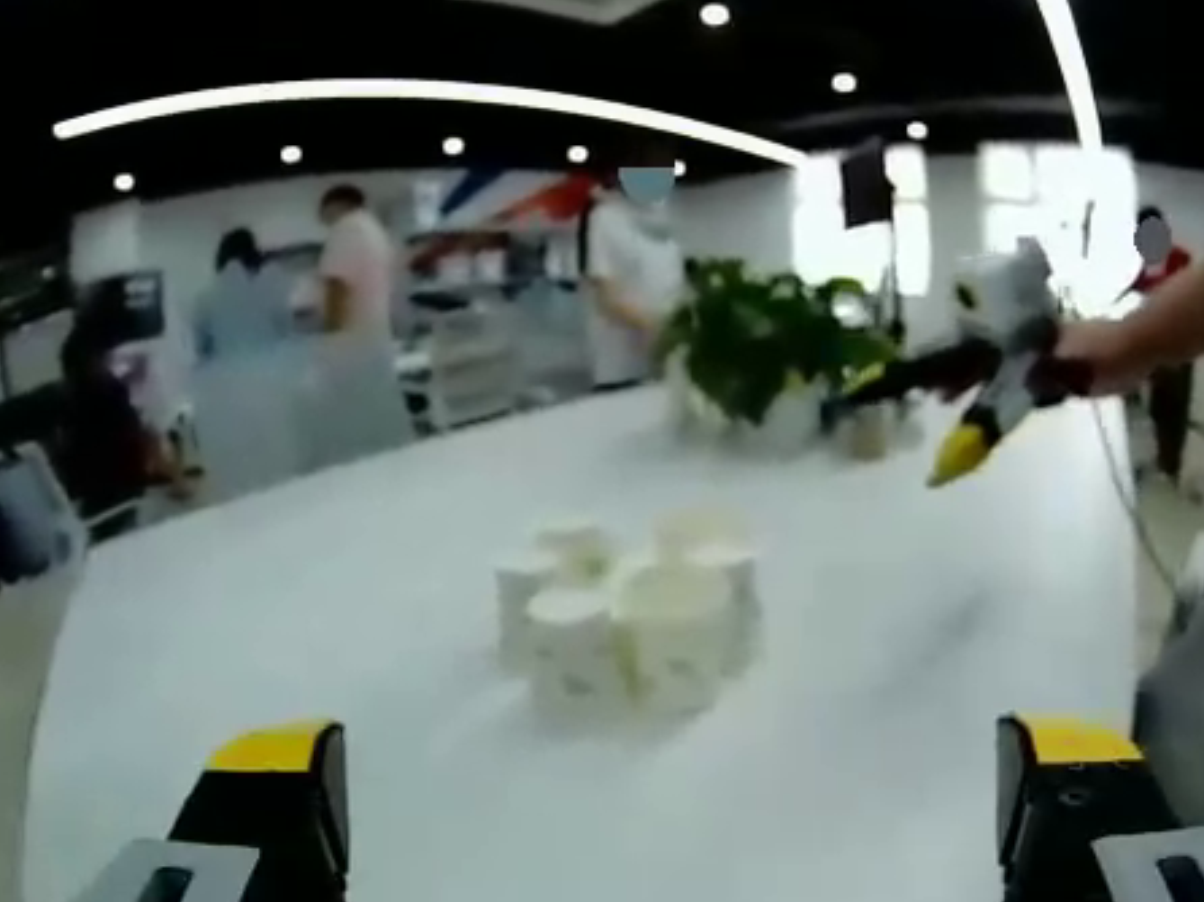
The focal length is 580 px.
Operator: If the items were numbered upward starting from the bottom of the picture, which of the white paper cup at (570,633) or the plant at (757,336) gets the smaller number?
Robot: The white paper cup.
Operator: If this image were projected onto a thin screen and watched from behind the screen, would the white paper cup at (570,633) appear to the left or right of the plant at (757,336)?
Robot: Right.
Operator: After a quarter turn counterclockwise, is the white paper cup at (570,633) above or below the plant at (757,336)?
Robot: Below.
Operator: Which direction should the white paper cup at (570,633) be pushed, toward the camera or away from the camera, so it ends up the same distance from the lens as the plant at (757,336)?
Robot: Away from the camera.
